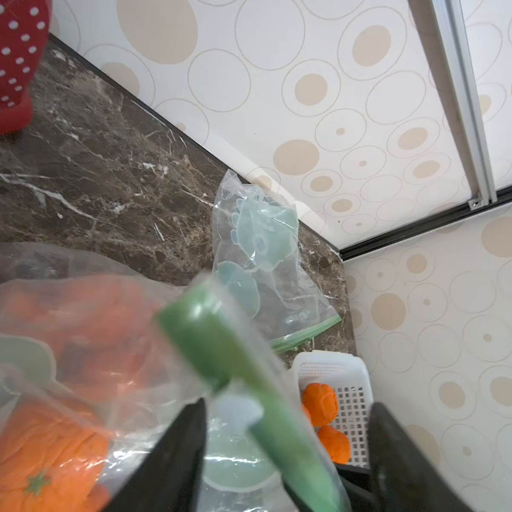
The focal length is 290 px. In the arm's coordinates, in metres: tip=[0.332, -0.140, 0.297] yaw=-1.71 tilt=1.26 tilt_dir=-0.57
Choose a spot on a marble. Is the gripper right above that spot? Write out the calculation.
Marble: at (100, 180)
Where the gripper would land: (18, 439)
Gap right in the picture ≈ -0.024 m, after correcting for the viewing angle (in raw pixels, the point is right of the landing spot)
Gap up in the picture ≈ 0.265 m
Picture right, in the arm's axes = (cos(yaw), sin(yaw)) = (cos(-1.71), sin(-1.71)) = (-0.139, -0.990)
Picture up, in the arm's axes = (-sin(yaw), cos(yaw)) = (0.990, -0.139)
Move = gap right × picture right + gap up × picture up = -0.024 × (-0.139, -0.990) + 0.265 × (0.990, -0.139) = (0.266, -0.013) m
Goal = tip + move = (0.332, -0.140) + (0.266, -0.013) = (0.598, -0.153) m
Length of the move = √(0.266² + (-0.013)²) = 0.266 m
Lined up (within 0.02 m)? 0.266 ≥ 0.02, so no
